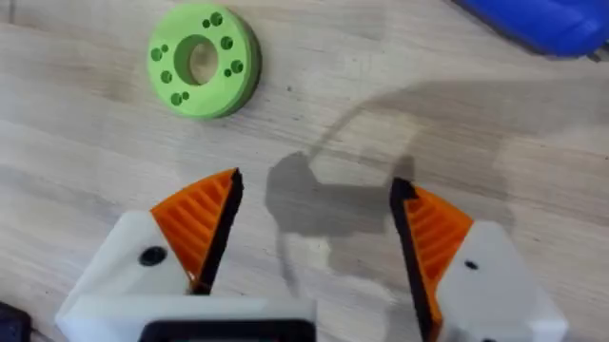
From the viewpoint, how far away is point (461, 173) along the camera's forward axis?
9.83 inches

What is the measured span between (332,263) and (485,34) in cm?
20.1

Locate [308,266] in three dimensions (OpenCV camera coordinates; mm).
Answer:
(0, 83, 286)

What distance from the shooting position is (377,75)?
25.4cm

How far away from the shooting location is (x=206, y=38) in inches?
10.51

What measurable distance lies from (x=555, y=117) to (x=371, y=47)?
0.13m

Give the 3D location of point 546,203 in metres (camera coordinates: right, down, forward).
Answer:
(0.164, 0.026, 0.239)

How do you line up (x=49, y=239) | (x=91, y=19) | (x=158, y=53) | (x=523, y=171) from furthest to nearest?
1. (x=49, y=239)
2. (x=91, y=19)
3. (x=158, y=53)
4. (x=523, y=171)

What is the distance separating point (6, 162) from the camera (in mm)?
348

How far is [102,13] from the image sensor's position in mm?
301

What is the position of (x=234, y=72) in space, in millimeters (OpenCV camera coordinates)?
(-56, -70, 260)

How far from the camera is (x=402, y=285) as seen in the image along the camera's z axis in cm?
27.0

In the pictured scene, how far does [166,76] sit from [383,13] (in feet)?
0.57

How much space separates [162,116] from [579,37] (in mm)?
297

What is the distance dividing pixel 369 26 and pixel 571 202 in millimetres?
185

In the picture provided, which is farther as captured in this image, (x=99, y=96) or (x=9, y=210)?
(x=9, y=210)

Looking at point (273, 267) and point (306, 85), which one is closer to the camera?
point (306, 85)

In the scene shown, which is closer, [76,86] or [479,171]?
[479,171]

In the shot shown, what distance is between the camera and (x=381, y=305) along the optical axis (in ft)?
0.91

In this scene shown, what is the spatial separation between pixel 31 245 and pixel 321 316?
0.30 m

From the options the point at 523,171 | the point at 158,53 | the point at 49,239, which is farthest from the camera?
the point at 49,239

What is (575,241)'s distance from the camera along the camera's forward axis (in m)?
0.24

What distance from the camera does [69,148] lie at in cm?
32.8
